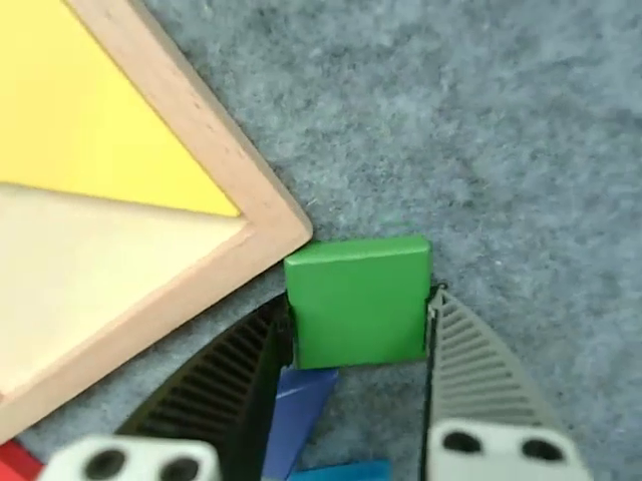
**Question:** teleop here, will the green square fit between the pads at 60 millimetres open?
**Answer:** Yes.

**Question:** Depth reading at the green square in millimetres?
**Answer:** 109 millimetres.

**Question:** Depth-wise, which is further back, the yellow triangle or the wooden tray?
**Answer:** The wooden tray.

